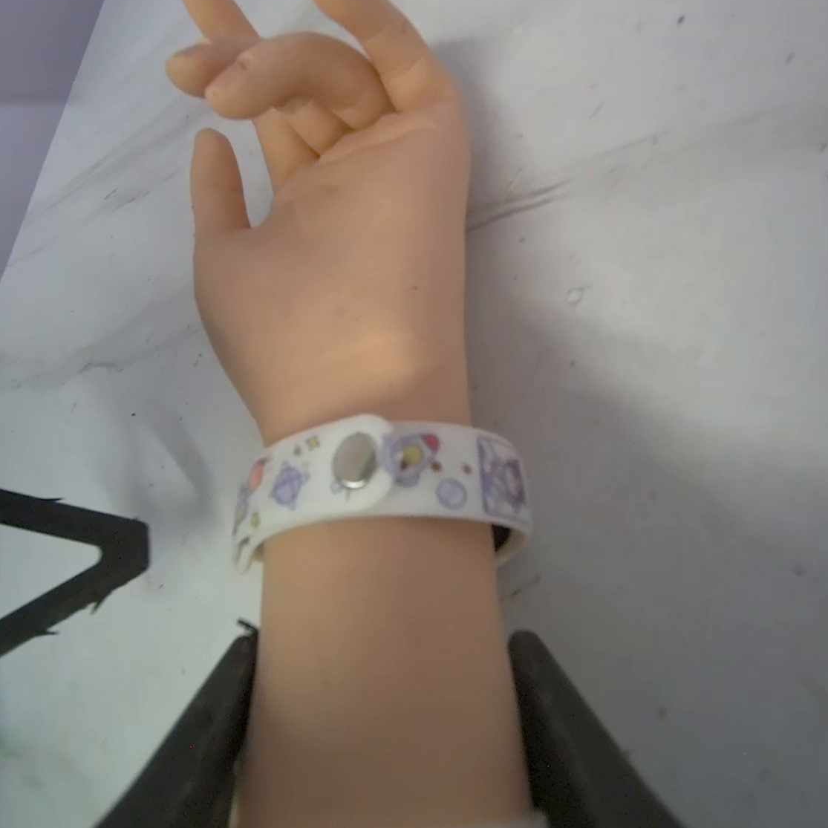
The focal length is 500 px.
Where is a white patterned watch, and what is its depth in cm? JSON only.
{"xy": [364, 465], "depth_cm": 7.9}
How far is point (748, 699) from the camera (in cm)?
8.9
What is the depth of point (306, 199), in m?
0.12
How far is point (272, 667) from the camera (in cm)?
7.4
